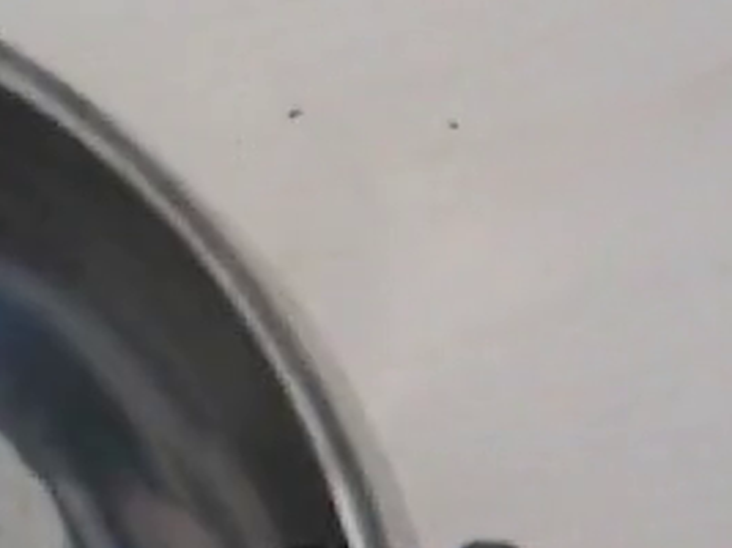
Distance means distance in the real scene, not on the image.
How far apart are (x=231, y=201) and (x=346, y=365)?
2.6 centimetres

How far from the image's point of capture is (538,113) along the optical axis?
0.167 m

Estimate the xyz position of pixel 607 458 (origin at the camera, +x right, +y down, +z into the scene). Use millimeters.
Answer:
(28, 22, 156)

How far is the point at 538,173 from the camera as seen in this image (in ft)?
0.543

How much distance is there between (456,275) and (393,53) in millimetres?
31

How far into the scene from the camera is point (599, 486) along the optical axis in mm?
156

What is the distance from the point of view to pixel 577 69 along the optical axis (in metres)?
0.168

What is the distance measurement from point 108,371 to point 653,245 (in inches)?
2.58

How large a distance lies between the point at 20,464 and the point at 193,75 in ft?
0.191

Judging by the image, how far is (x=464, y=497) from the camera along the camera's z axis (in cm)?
15.8

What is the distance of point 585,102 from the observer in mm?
167

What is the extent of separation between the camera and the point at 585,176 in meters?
0.164

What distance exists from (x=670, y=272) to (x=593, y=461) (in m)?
0.024

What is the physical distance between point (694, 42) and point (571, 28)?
0.050 feet

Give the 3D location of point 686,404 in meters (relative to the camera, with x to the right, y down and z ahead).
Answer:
(0.037, 0.015, 0.156)

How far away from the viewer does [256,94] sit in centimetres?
17.5

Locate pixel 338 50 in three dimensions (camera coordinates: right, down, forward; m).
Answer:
(-0.004, -0.029, 0.174)

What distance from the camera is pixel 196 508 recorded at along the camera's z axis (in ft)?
0.458
